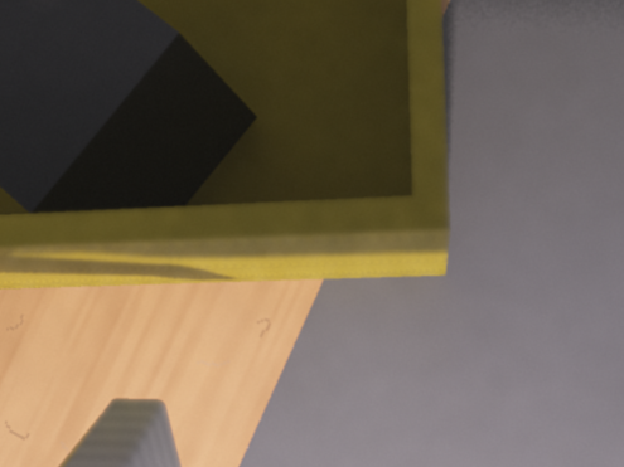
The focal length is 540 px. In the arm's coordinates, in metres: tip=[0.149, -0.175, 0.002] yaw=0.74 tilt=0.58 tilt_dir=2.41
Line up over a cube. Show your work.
Cube: pixel (92, 92)
Going straight down, the gripper lands at: (458, 410)
Offset right in the picture: about -0.067 m
Offset up in the picture: about 0.063 m
Picture right, in the arm's axes = (cos(yaw), sin(yaw)) = (cos(0.74), sin(0.74)) = (0.738, 0.674)
Picture up, in the arm's axes = (-sin(yaw), cos(yaw)) = (-0.674, 0.738)
Move = offset right * picture right + offset up * picture up = -0.067 * (0.738, 0.674) + 0.063 * (-0.674, 0.738) = (-0.092, 0.001) m
Target = tip + move = (0.149, -0.175) + (-0.092, 0.001) = (0.057, -0.174) m
Distance to move = sqrt((-0.092)^2 + 0.001^2) = 0.092 m
Lined up already (within 0.02 m)? 0.092 >= 0.02, so no
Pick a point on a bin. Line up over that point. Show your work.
Bin: pixel (301, 140)
Going straight down, the gripper lands at: (458, 410)
Offset right in the picture: about -0.039 m
Offset up in the picture: about 0.067 m
Picture right, in the arm's axes = (cos(yaw), sin(yaw)) = (cos(0.74), sin(0.74)) = (0.738, 0.674)
Picture up, in the arm's axes = (-sin(yaw), cos(yaw)) = (-0.674, 0.738)
Move = offset right * picture right + offset up * picture up = -0.039 * (0.738, 0.674) + 0.067 * (-0.674, 0.738) = (-0.074, 0.023) m
Target = tip + move = (0.149, -0.175) + (-0.074, 0.023) = (0.075, -0.152) m
Distance to move = sqrt((-0.074)^2 + 0.023^2) = 0.077 m
Lined up already (within 0.02 m)? 0.077 >= 0.02, so no
